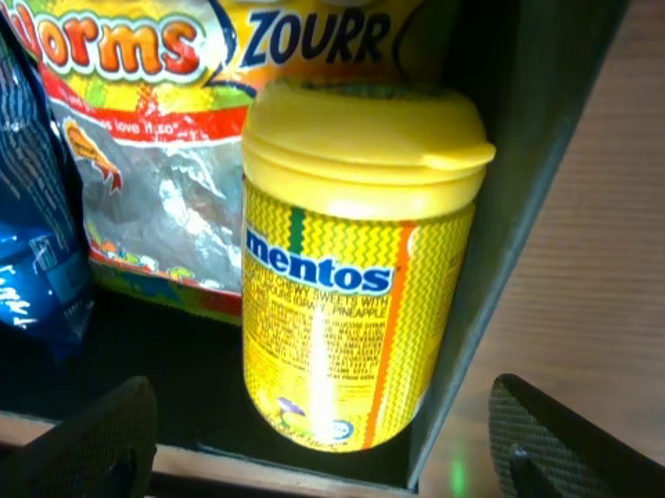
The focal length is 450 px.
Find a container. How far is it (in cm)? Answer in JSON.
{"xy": [367, 157], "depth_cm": 7.9}
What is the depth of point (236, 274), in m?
0.155
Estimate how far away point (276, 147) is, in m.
0.086
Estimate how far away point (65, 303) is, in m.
0.183
